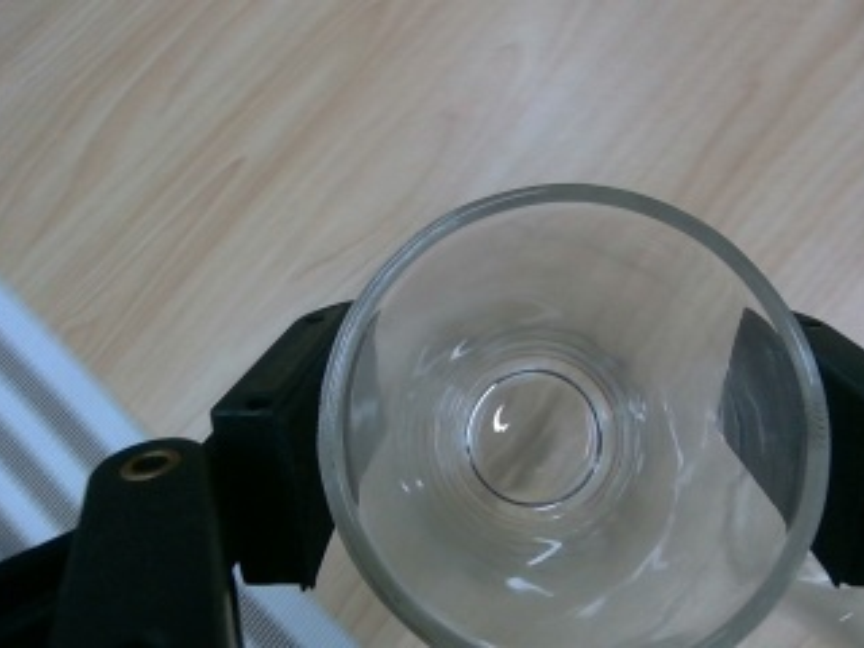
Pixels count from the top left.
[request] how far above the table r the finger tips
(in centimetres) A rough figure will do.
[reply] 11 cm
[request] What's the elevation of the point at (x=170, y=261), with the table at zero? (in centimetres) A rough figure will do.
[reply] 0 cm
